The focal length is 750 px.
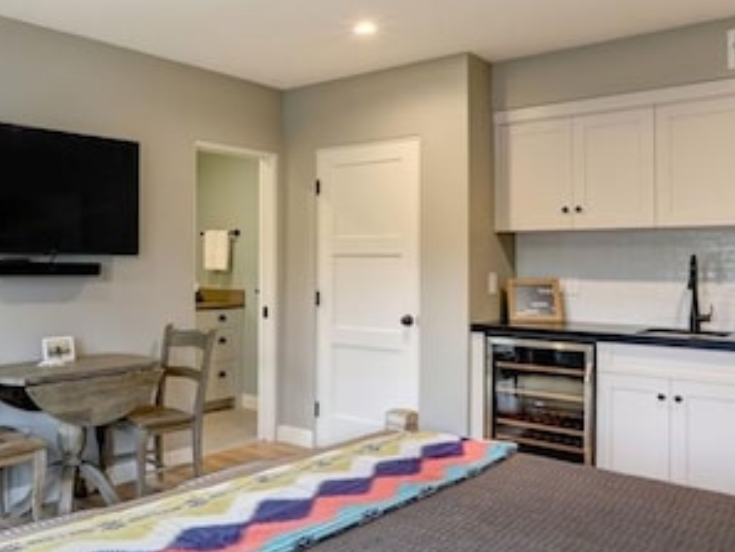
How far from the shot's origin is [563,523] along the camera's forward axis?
6.19 ft

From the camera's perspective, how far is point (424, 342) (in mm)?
4504

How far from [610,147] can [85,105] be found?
9.17 feet

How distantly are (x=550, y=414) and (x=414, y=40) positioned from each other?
2.10 m

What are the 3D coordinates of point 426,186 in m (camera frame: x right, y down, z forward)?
(0.31, -0.52, 4.47)

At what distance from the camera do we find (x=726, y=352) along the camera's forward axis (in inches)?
148

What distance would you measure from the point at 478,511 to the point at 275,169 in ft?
11.5

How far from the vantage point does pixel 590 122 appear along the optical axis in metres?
4.33

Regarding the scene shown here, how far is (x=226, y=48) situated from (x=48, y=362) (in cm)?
194

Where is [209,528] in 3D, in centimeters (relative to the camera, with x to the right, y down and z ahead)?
(-34, 53, 157)

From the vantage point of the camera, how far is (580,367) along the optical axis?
13.5 feet

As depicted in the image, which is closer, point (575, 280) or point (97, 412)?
point (97, 412)

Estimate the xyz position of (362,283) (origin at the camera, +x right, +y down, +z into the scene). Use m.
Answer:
(-0.06, 0.04, 4.76)

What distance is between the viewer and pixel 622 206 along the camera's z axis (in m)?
4.25

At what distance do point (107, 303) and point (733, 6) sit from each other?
11.0ft

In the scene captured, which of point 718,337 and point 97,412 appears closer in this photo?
point 97,412

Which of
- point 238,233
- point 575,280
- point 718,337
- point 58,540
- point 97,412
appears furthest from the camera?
point 238,233

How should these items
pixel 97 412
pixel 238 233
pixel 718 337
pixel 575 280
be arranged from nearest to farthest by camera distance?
pixel 97 412, pixel 718 337, pixel 575 280, pixel 238 233

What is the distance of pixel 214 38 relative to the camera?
150 inches

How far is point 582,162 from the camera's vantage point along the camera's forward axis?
172 inches

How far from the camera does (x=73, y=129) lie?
3.65m

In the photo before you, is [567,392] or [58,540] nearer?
[58,540]

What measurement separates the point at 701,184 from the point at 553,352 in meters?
1.09
